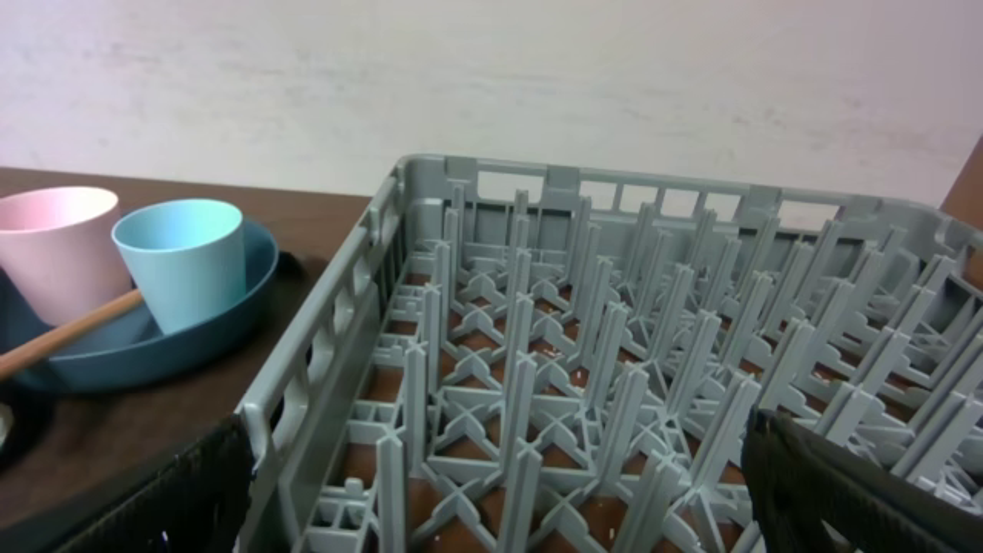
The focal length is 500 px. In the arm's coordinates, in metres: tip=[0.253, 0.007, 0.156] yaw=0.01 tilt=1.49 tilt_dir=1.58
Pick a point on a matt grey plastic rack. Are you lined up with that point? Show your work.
Matt grey plastic rack: pixel (435, 455)
Spot straight below the gripper: below the image
Error right in the image ~ -0.022 m
Error up in the image ~ 0.127 m
Image right, in the arm's axes = (cos(yaw), sin(yaw)) = (cos(0.01), sin(0.01)) = (1.000, 0.010)
Image up, in the arm's axes = (-sin(yaw), cos(yaw)) = (-0.010, 1.000)
Move = error right * image right + error up * image up = -0.022 * (1.000, 0.010) + 0.127 * (-0.010, 1.000) = (-0.023, 0.127) m
Target = tip + move = (0.253, 0.007) + (-0.023, 0.127) = (0.230, 0.134) m
Distance to move = sqrt((-0.023)**2 + 0.127**2) = 0.129 m
Lined up (within 0.02 m)? 0.129 >= 0.02, so no
